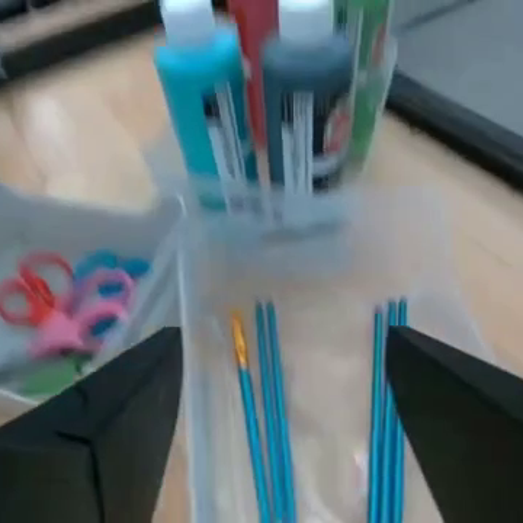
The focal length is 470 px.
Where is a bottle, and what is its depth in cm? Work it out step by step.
Location: (308, 70)
Endpoints: (266, 96), (349, 96)
Size in pixels = 349 - 266 = 83 px
True size: about 4.4 cm
Distance from the camera = focal length * true size / size in pixels = 470 * 4.4 / 83 = 24.9 cm
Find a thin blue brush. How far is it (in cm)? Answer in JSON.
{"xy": [288, 499], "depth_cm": 23.0}
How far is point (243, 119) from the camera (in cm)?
28.5
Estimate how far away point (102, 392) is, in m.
0.072
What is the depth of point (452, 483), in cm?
8.0
